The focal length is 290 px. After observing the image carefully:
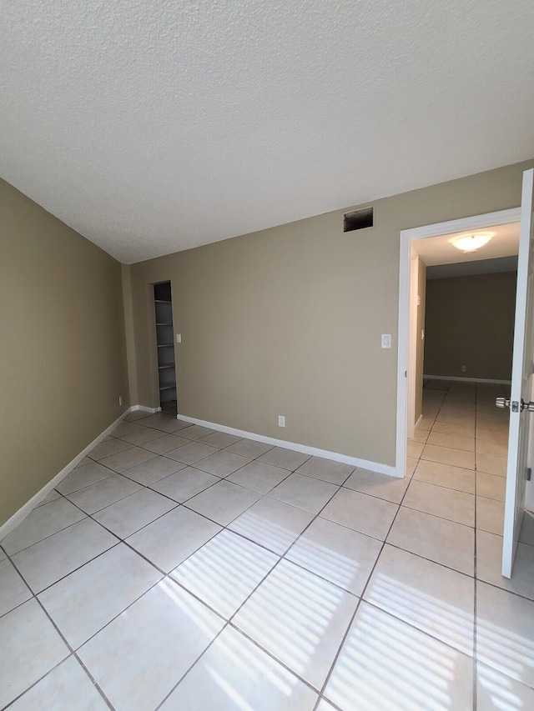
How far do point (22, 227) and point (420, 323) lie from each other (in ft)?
13.5

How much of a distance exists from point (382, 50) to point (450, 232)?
141 centimetres

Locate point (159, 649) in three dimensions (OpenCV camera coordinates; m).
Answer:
(-0.43, 1.19, 1.18)

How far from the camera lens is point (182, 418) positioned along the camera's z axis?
416cm

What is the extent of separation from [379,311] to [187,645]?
2394 mm

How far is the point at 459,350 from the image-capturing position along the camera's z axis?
6441 millimetres

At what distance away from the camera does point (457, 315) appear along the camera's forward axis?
252 inches

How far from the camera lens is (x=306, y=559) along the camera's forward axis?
1.64 meters

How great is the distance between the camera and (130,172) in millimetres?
1929

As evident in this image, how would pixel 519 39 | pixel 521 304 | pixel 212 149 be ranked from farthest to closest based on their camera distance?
1. pixel 212 149
2. pixel 521 304
3. pixel 519 39

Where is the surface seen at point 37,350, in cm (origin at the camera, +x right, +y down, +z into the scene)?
(-181, -4, 231)

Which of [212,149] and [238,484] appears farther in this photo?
[238,484]

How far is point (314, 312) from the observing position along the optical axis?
281 centimetres

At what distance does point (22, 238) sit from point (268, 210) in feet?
6.30

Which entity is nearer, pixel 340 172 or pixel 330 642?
pixel 330 642

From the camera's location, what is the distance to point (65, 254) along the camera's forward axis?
110 inches

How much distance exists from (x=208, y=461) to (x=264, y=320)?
1546 mm

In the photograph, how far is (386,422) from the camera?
99.0 inches

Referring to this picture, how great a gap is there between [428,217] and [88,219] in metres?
2.94

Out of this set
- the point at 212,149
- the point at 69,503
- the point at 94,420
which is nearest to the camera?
the point at 212,149

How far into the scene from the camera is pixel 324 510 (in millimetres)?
2068

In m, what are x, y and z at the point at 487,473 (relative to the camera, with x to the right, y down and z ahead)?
(1.91, 1.02, 2.53)
